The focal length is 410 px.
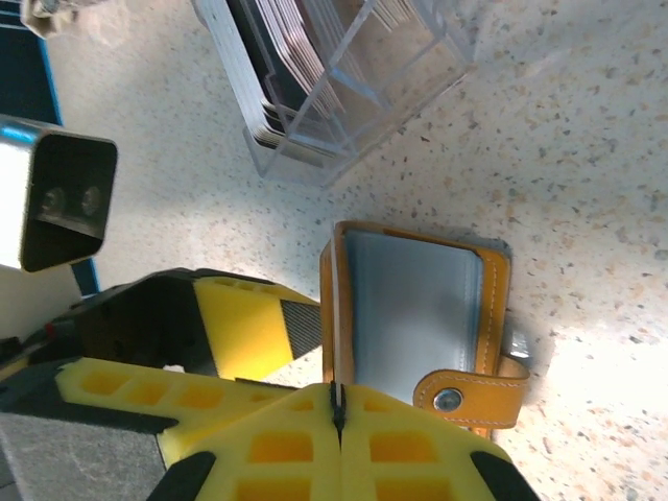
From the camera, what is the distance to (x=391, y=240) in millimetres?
164

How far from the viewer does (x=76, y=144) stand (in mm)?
127

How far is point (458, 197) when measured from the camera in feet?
0.51

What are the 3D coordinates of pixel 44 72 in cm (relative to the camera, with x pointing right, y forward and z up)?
(-46.3, 64.3, 29.0)

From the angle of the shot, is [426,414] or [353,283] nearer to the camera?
[426,414]

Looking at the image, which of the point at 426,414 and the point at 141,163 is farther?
the point at 141,163

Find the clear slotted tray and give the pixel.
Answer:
(313,167)

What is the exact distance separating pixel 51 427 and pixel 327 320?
88 mm

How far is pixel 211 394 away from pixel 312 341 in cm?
8.4

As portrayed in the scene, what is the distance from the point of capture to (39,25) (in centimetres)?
42.9

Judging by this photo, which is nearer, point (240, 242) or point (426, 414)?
point (426, 414)

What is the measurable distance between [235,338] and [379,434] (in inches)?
4.89

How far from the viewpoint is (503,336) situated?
15.3 centimetres

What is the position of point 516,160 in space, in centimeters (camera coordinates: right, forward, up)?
(6.1, 13.6, 3.2)

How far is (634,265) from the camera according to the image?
4.66 inches

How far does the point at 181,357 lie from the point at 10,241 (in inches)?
3.52

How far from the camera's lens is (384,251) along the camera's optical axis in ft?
0.55

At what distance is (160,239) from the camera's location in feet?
1.32
